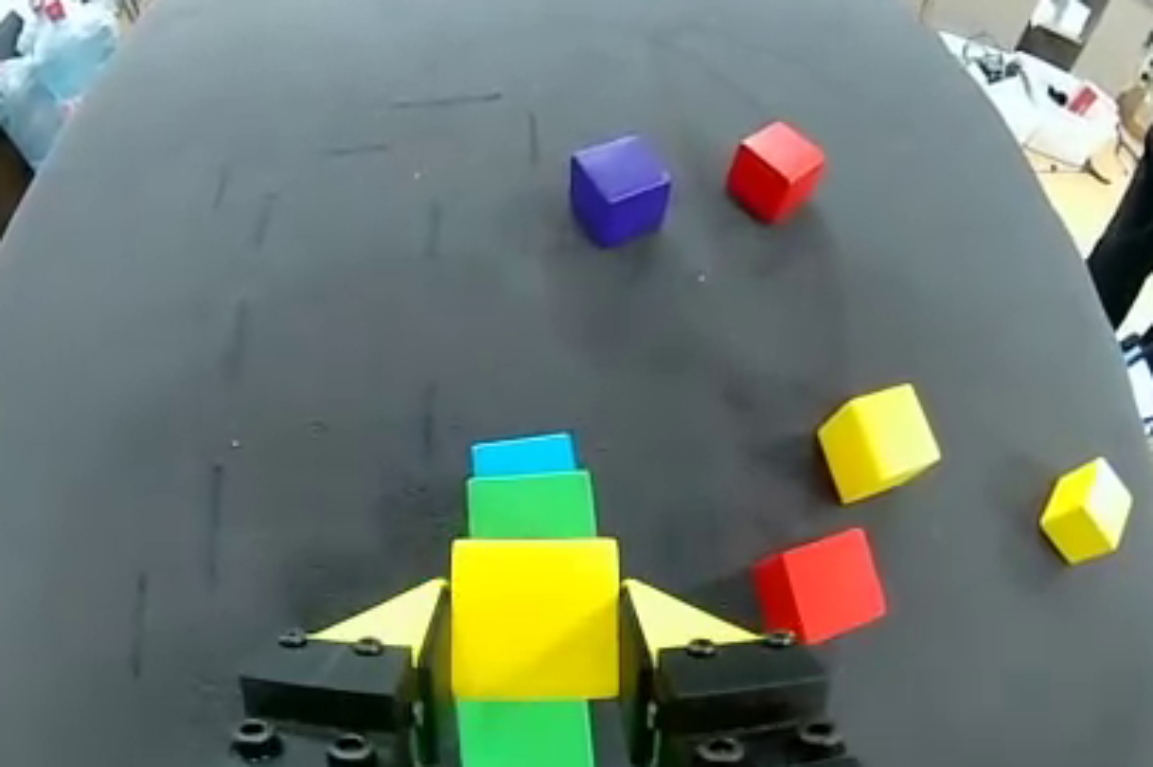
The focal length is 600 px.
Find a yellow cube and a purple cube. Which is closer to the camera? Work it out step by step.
Yellow cube: pixel (876, 441), depth ≈ 17.9 cm
Purple cube: pixel (614, 180), depth ≈ 23.0 cm
Depths: 17.9 < 23.0
Closer: yellow cube
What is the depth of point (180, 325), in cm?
23.9
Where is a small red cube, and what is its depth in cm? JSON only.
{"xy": [773, 177], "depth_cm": 23.8}
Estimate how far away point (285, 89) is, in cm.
31.2
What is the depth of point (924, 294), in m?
0.241
